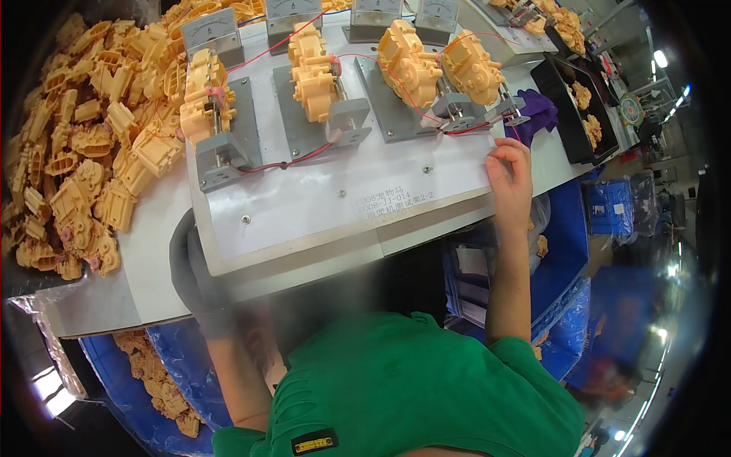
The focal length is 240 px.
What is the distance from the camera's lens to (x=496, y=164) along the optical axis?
24.2 cm

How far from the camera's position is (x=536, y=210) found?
0.67m

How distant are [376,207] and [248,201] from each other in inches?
5.04

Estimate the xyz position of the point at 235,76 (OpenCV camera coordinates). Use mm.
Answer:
(-144, -175, 207)

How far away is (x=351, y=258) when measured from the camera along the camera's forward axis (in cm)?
30.8

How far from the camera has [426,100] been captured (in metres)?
0.19

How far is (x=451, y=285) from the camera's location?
66.0cm

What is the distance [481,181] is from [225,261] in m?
0.30

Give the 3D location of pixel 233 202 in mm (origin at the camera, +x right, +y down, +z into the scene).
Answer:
(-121, -23, 206)

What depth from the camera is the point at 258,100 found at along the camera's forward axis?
214 mm

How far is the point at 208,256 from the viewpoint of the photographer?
199 millimetres

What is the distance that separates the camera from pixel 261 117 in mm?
215

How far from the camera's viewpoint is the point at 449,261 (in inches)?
25.50

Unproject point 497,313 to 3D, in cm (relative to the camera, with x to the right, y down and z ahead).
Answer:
(22.5, 14.1, 30.8)

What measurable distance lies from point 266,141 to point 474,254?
0.51 m

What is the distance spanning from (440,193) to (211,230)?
0.25m
